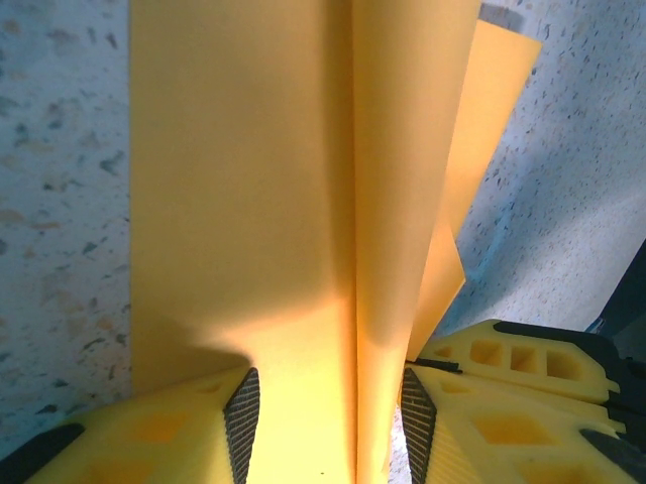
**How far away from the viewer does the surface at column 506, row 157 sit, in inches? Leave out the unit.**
5

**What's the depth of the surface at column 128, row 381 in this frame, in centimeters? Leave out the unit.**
7

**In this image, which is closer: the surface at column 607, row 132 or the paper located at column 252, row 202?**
paper located at column 252, row 202

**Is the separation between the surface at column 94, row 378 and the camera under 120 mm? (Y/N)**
Y.

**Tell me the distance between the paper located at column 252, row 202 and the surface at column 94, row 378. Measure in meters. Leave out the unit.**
0.04

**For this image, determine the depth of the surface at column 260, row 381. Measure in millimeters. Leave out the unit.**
96

